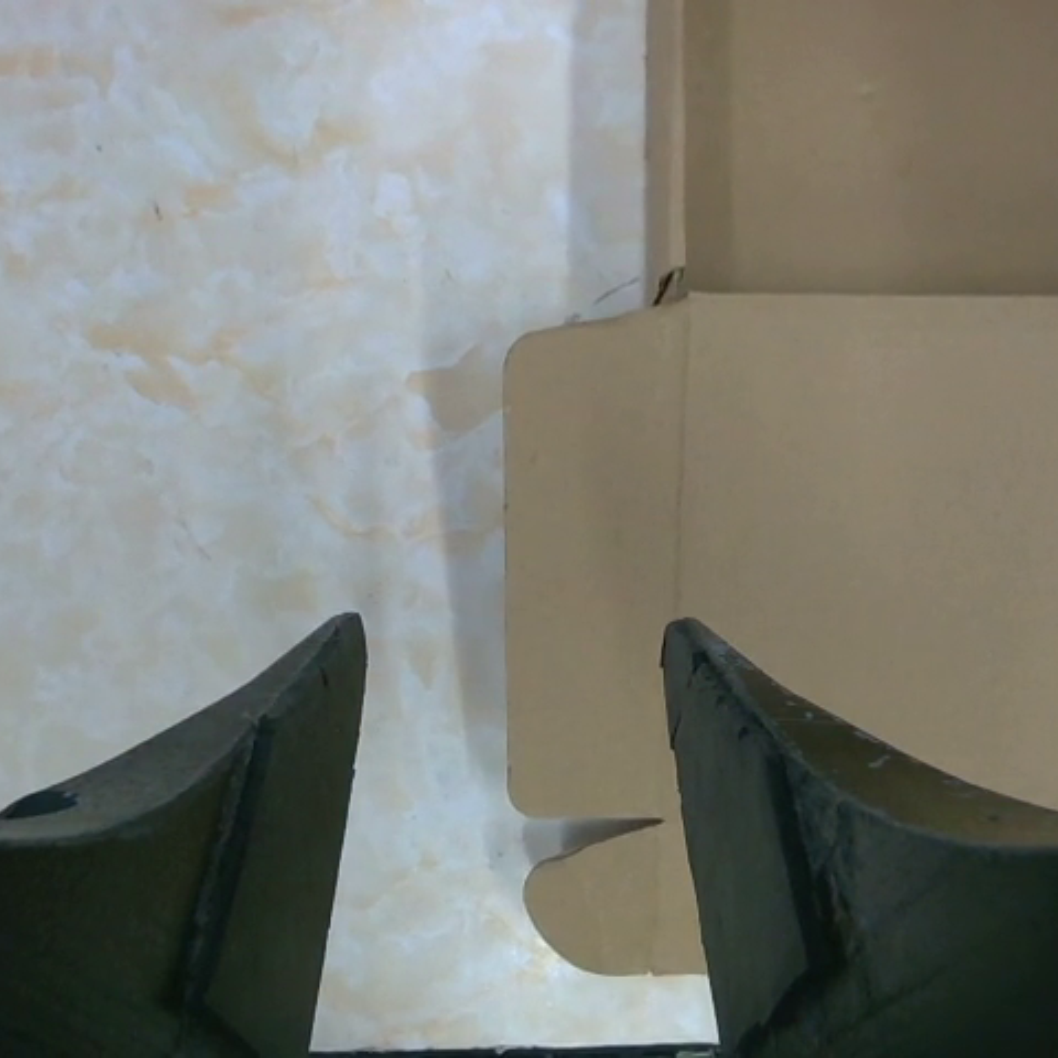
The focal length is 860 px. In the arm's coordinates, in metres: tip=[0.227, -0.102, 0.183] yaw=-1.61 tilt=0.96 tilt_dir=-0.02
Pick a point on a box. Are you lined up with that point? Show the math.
Box: pixel (907, 446)
Going straight down, the gripper lands at: (538, 624)
Error right in the picture ≈ 0.117 m
Error up in the picture ≈ 0.056 m
Picture right, in the arm's axes = (cos(yaw), sin(yaw)) = (cos(-1.61), sin(-1.61)) = (-0.039, -0.999)
Picture up, in the arm's axes = (-sin(yaw), cos(yaw)) = (0.999, -0.039)
Move = error right × picture right + error up × picture up = 0.117 × (-0.039, -0.999) + 0.056 × (0.999, -0.039) = (0.051, -0.119) m
Goal = tip + move = (0.227, -0.102) + (0.051, -0.119) = (0.278, -0.221) m
Distance to move = √(0.051² + (-0.119)²) = 0.129 m
Lined up (within 0.02 m)? 0.129 ≥ 0.02, so no
